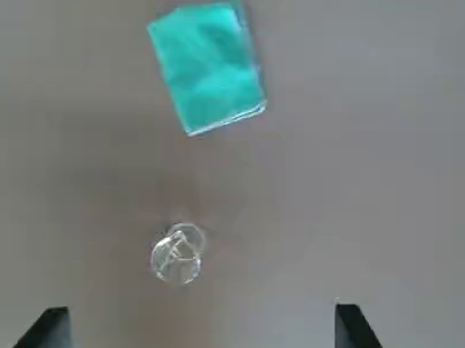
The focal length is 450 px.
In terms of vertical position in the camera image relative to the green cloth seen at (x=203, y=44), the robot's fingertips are further down.
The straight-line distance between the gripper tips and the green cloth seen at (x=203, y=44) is 426 millimeters.
